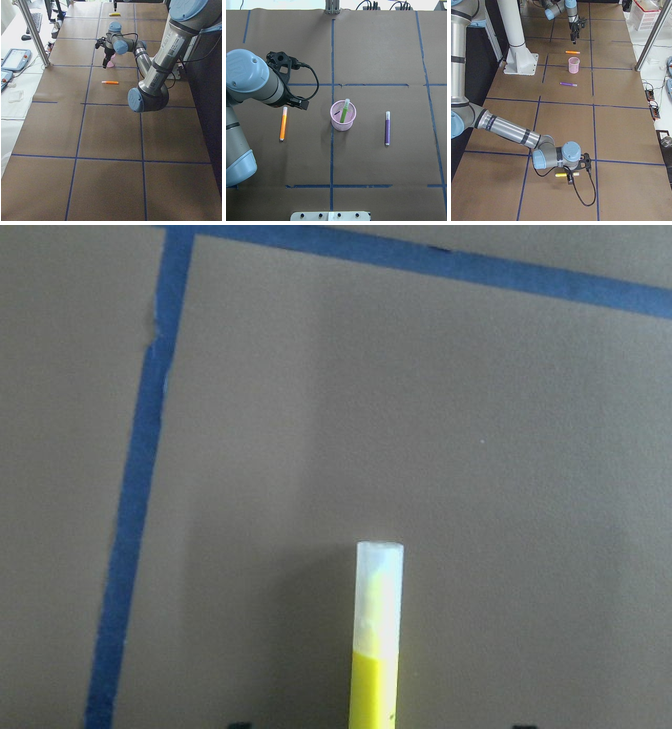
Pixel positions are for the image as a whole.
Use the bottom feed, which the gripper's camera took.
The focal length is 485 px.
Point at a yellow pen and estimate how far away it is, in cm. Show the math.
Location: (375, 646)
Edge pixels: (352, 634), (398, 636)
Apparent span = sqrt((398 - 352)^2 + (636 - 634)^2) = 46 px
Real span ≈ 1.6 cm
Distance = focal length * real span / apparent span = 485 * 1.6 / 46 = 16.9 cm
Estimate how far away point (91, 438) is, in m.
0.170
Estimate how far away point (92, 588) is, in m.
0.171
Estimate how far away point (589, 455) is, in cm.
17.4
